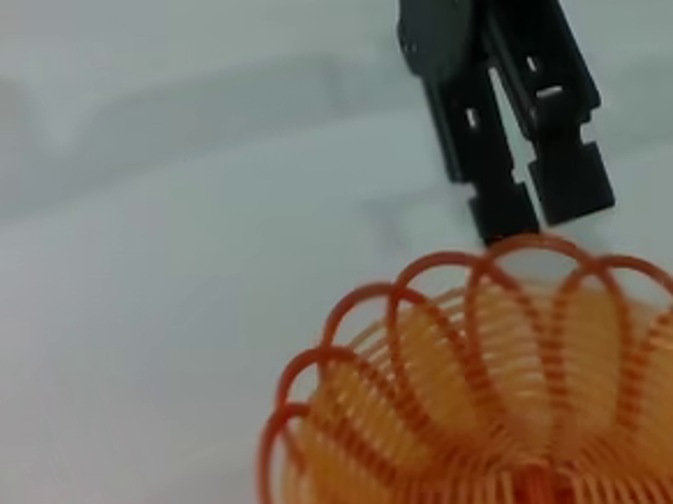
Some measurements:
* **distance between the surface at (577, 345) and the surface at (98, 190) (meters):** 0.22
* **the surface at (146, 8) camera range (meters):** 0.67
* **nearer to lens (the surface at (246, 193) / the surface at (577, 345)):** surface at (577, 345)
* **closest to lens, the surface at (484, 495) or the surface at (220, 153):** surface at (484, 495)
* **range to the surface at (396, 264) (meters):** 0.49
